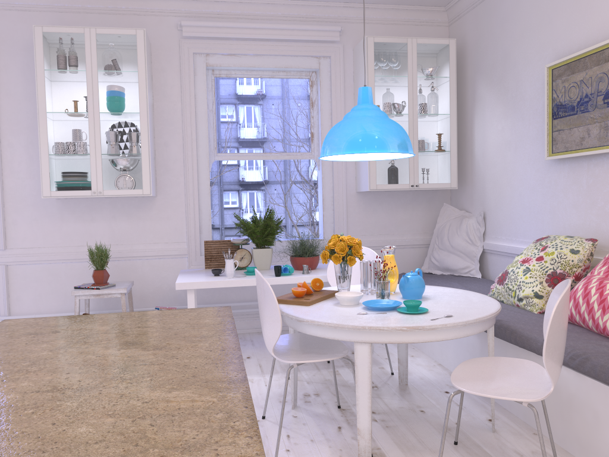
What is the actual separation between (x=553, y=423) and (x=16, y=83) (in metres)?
4.53

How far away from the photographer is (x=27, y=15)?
433 centimetres

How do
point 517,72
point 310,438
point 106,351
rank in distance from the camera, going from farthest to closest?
1. point 517,72
2. point 310,438
3. point 106,351

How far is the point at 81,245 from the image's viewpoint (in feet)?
14.8

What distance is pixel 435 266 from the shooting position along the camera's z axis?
4.74 metres

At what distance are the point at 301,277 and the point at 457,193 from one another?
1967 mm

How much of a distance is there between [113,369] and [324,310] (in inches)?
62.9

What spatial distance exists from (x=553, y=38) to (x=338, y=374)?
267 cm

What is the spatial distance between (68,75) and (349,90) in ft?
7.78

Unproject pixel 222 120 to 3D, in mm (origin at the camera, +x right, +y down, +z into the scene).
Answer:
(-750, -983, 4804)

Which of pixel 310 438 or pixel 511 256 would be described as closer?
pixel 310 438

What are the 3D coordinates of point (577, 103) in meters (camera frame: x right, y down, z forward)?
(1.67, -0.76, 3.22)

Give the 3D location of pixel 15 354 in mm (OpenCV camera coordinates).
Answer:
(-638, 278, 1165)

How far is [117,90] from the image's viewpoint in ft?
13.5

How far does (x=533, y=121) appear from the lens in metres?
3.77

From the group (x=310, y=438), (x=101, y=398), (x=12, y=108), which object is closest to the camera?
(x=101, y=398)

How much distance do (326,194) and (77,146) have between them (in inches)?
84.5

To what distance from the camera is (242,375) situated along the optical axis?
0.98 metres

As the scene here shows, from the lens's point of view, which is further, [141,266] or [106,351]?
[141,266]

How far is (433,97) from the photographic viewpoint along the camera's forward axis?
4588 mm

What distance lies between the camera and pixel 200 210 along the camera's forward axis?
4.70 meters

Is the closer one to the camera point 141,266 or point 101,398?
point 101,398

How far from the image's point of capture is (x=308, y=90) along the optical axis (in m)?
4.94
